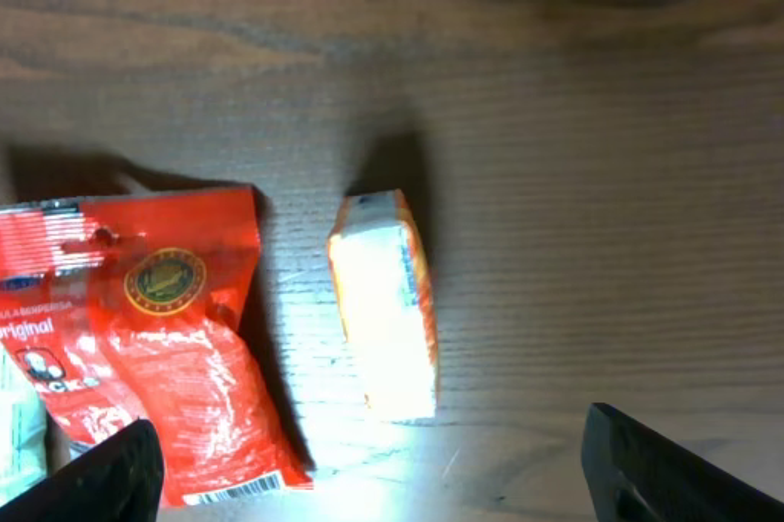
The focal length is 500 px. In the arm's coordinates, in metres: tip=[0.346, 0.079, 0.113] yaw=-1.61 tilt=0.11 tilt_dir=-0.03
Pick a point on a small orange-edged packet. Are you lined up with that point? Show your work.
Small orange-edged packet: at (380, 270)
Spot straight below the gripper: (361, 312)
Offset right in the picture ~ 0.006 m
Offset up in the picture ~ 0.014 m
Picture right, in the arm's axes = (cos(yaw), sin(yaw)) = (cos(-1.61), sin(-1.61)) = (-0.039, -0.999)
Picture up, in the arm's axes = (-sin(yaw), cos(yaw)) = (0.999, -0.039)
Move = offset right * picture right + offset up * picture up = 0.006 * (-0.039, -0.999) + 0.014 * (0.999, -0.039) = (0.014, -0.007) m
Goal = tip + move = (0.346, 0.079) + (0.014, -0.007) = (0.360, 0.072) m
Length of the move = sqrt(0.014**2 + (-0.007)**2) = 0.016 m
Lined up (within 0.02 m)? 0.016 < 0.02, so yes
